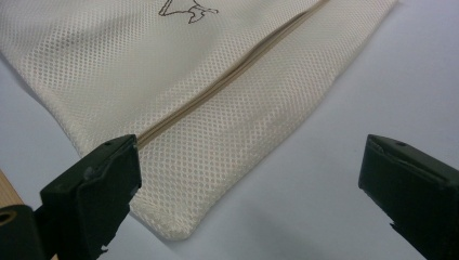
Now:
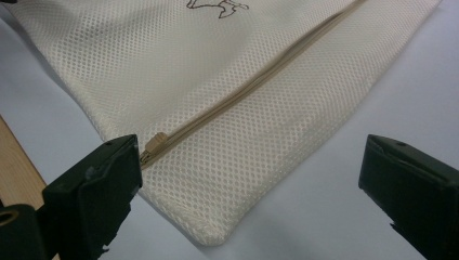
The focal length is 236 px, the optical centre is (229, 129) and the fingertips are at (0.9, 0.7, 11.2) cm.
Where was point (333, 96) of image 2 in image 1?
[298, 90]
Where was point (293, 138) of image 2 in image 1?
[258, 132]
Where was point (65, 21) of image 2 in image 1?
[35, 33]
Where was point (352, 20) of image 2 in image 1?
[317, 17]
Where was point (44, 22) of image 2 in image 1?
[14, 35]
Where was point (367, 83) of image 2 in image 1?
[330, 76]
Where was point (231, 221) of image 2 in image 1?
[196, 215]
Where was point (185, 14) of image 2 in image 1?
[157, 21]
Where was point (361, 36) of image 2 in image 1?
[324, 32]
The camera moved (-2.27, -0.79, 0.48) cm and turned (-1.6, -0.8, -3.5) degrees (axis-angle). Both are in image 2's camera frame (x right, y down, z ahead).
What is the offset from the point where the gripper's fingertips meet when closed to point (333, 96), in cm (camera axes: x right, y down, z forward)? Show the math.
Same point in image 1: (298, 90)
Lens distortion: small
Without the rotation = (298, 90) rotated by (1.6, 0.8, 3.5) degrees = (304, 87)
Parallax in x = 304 - 333 = -29 px
Pixels from centre = 304 - 229 = 75 px
Depth = (focal length * move right - pixels from centre * move ahead) / parallax = (236 * (-2.27) - 75 * 0.48) / (-29) = (-535.72 - 36) / (-29) = -571.72 / (-29) = 19.7 cm
Right of the camera = (x - centre x) * depth / focal length = (333 - 229) * 19.7 / 236 = 8.7 cm
Down from the camera = (y - centre y) * depth / focal length = (96 - 129) * 19.7 / 236 = -2.8 cm
From the fingertips = (right, down, depth) - fingertips = (8.7, -2.8, 19.7) - (0.9, 0.7, 11.2) = (7.8, -3.5, 8.5) cm
Between the fingers? no
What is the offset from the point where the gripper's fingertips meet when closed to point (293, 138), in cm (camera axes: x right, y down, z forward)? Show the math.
Same point in image 1: (258, 132)
Lens distortion: small
Without the rotation = (258, 132) rotated by (1.6, 0.8, 3.5) degrees = (261, 127)
Parallax in x = 261 - 293 = -32 px
Pixels from centre = 261 - 229 = 32 px
Depth = (focal length * move right - pixels from centre * move ahead) / parallax = (236 * (-2.27) - 32 * 0.48) / (-32) = (-535.72 - 15.36) / (-32) = -551.08 / (-32) = 17.2 cm
Right of the camera = (x - centre x) * depth / focal length = (293 - 229) * 17.2 / 236 = 4.7 cm
Down from the camera = (y - centre y) * depth / focal length = (138 - 129) * 17.2 / 236 = 0.7 cm
From the fingertips = (right, down, depth) - fingertips = (4.7, 0.7, 17.2) - (0.9, 0.7, 11.2) = (3.8, 0.0, 6.0) cm
Between the fingers? no
